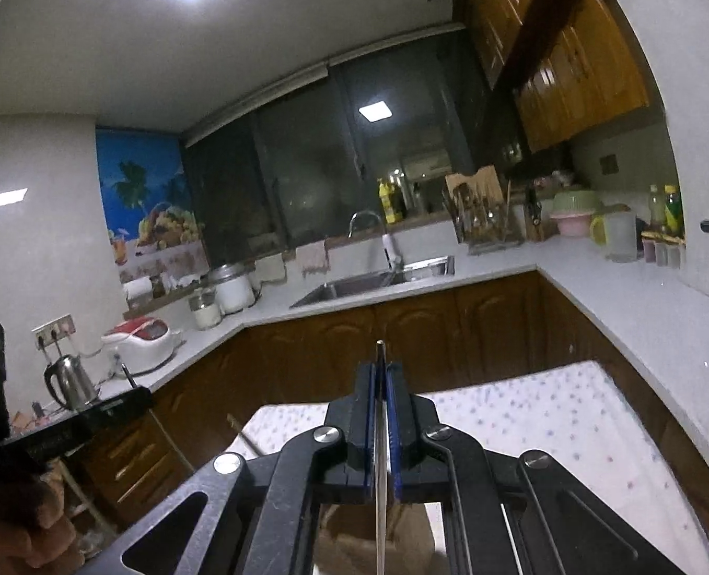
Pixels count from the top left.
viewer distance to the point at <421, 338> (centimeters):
135.3
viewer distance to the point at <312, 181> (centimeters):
207.2
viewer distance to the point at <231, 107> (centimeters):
202.6
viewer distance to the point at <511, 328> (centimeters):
122.7
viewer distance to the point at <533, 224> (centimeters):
141.2
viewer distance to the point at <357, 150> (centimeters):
192.6
